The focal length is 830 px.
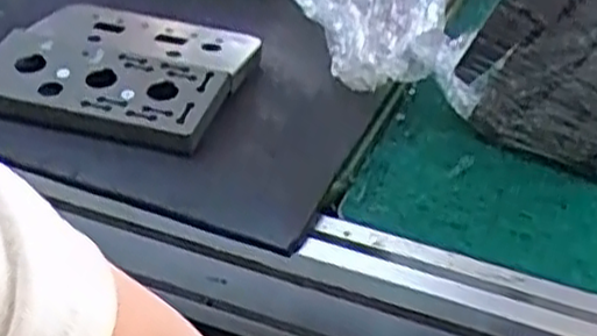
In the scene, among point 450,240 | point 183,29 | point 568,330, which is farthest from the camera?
point 183,29

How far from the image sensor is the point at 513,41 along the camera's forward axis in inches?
20.17

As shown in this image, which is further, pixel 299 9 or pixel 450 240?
pixel 299 9

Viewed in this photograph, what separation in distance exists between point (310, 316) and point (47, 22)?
280 mm

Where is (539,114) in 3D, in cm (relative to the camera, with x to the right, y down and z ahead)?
(15.4, -3.4, 52.7)

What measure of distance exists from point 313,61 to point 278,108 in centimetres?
5.1

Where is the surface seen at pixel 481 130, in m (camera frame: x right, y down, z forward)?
(0.124, -0.025, 0.560)

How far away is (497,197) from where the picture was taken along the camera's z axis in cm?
51.7

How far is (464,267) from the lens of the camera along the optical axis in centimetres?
45.7

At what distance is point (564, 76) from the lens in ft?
1.653

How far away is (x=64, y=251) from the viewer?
0.289m

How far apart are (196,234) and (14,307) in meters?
0.219

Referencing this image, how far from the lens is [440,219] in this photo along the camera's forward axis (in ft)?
1.601

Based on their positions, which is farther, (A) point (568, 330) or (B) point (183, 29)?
(B) point (183, 29)

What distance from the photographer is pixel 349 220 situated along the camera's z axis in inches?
18.98

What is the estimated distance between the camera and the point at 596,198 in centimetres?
51.8

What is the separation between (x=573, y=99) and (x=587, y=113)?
1.3 cm

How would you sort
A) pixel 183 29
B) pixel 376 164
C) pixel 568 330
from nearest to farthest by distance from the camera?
pixel 568 330, pixel 376 164, pixel 183 29

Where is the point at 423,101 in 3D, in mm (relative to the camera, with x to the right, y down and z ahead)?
(90, -48, 597)

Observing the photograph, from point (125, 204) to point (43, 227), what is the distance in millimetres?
205

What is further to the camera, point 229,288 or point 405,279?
point 229,288

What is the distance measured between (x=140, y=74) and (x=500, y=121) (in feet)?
0.777

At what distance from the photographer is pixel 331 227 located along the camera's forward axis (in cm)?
47.6
